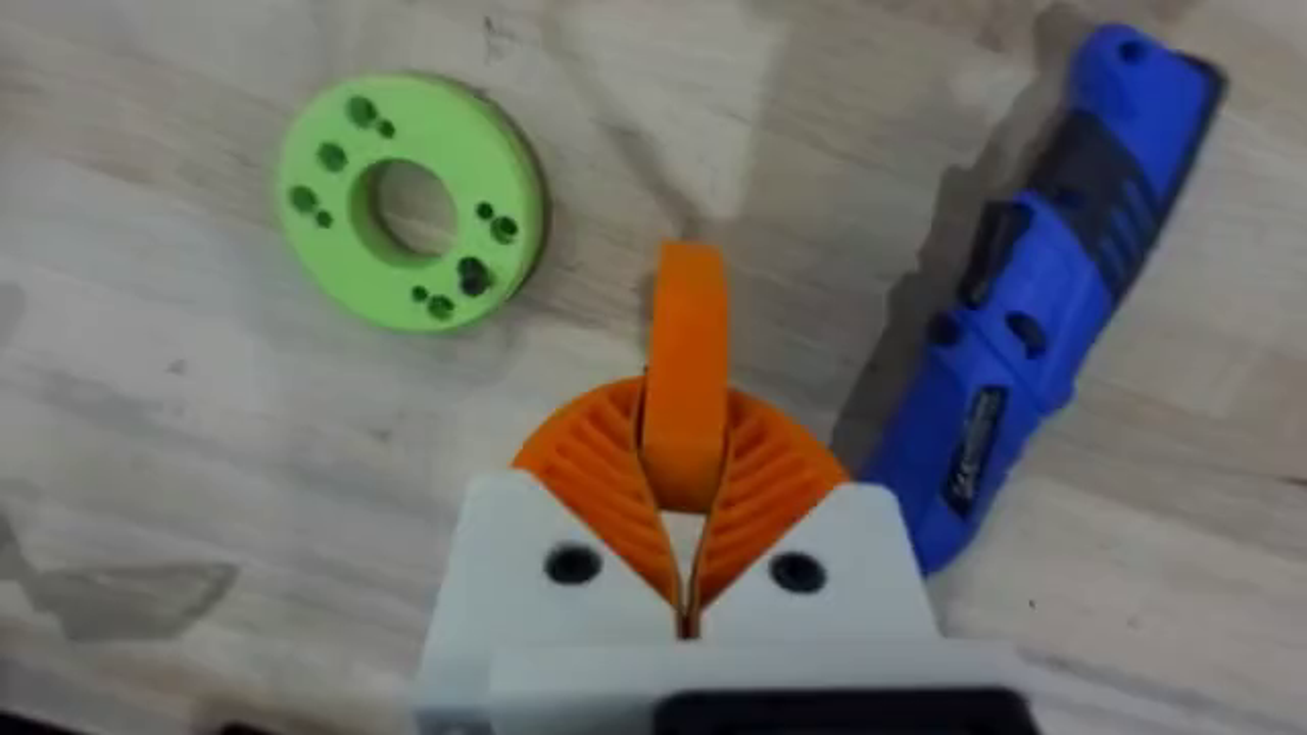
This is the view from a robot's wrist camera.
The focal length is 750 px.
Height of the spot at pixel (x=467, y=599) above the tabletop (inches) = 7.9
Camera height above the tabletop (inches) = 10.5
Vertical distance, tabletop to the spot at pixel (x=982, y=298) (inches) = 1.3
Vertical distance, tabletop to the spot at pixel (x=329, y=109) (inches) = 0.8
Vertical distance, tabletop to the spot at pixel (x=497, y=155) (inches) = 0.7
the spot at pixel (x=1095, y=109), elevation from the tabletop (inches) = 1.2
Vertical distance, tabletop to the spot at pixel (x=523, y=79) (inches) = 0.0
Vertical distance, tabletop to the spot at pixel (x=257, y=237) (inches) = 0.0
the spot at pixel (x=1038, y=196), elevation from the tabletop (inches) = 1.2
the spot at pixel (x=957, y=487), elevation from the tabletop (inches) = 1.7
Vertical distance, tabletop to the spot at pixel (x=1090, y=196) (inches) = 1.4
